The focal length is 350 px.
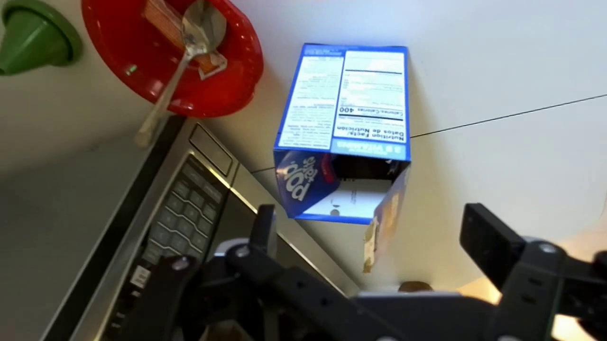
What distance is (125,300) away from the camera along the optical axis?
0.899 feet

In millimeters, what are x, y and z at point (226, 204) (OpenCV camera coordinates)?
(-91, 38, 405)

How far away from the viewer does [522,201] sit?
44.9cm

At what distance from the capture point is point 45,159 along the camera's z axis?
536mm

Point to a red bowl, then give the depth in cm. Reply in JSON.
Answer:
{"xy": [232, 89], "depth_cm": 35.0}

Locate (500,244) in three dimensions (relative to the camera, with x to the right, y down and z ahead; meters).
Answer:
(0.072, 0.027, 0.129)

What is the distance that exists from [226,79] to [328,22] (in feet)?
0.377

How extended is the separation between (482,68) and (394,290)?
0.518 meters

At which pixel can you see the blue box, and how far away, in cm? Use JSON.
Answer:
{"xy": [369, 101], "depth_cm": 26.7}

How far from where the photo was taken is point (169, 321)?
8.5 cm

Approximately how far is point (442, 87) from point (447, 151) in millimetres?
90

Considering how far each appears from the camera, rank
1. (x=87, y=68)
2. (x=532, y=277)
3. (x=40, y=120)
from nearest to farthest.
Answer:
(x=532, y=277)
(x=87, y=68)
(x=40, y=120)

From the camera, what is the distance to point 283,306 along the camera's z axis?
0.088 metres

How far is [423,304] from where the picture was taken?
93 millimetres

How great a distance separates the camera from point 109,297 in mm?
263

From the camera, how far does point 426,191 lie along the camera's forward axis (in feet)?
1.507

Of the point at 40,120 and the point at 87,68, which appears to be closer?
the point at 87,68

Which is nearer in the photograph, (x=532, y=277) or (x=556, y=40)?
(x=532, y=277)

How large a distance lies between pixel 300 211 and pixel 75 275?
18.4 cm

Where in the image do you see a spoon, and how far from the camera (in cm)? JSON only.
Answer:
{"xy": [172, 84], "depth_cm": 33.4}
